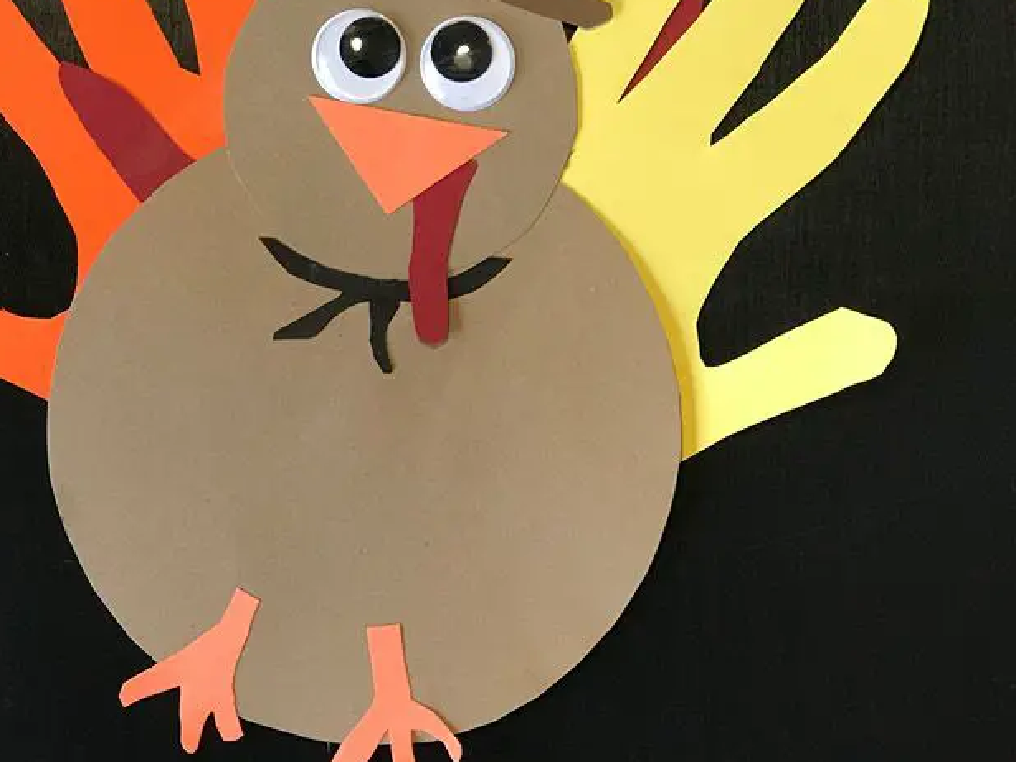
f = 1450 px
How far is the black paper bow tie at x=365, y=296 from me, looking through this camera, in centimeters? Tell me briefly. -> The black paper bow tie at x=365, y=296 is at a depth of 43.2 cm.
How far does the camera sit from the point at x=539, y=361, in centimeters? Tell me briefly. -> The camera sees the point at x=539, y=361 at a depth of 43.2 cm.
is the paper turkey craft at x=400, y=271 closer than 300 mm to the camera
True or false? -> false
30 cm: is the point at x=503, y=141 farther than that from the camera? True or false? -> true
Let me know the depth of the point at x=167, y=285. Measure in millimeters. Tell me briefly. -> Along the camera's viewing axis, the point at x=167, y=285 is 435 mm out.
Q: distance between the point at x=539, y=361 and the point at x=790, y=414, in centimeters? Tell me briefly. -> The point at x=539, y=361 and the point at x=790, y=414 sit about 8.0 cm from each other.
